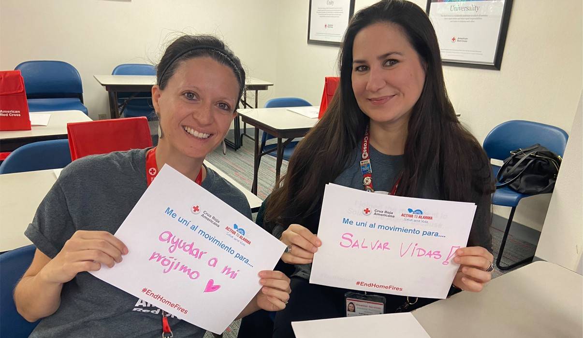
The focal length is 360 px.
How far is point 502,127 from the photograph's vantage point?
288 cm

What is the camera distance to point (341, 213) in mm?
878

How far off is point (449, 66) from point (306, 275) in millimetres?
3053

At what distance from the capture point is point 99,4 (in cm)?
446

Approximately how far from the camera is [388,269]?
0.92 meters

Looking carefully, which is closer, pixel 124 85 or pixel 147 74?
pixel 124 85

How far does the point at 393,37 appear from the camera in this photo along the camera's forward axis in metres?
1.18

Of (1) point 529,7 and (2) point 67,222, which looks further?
(1) point 529,7

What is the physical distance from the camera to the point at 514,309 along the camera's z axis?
90 cm

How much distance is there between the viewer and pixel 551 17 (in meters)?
2.76

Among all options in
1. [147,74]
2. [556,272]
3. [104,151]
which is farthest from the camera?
[147,74]

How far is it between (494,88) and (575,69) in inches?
24.0

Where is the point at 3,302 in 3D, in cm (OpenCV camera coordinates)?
(-70, 32, 88)

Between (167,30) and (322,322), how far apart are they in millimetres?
5074

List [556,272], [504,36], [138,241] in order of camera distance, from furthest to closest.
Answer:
[504,36] → [556,272] → [138,241]

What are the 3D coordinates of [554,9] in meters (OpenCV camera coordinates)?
(1.98, -1.21, 2.73)

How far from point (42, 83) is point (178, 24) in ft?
6.15

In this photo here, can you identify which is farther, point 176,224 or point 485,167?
point 485,167

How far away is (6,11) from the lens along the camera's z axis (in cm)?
404

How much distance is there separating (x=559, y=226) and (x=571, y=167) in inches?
14.1

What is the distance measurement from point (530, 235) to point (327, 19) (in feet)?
11.3

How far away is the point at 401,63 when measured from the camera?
1.18 metres

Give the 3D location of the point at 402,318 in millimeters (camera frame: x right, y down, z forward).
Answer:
(246, 333, 801)
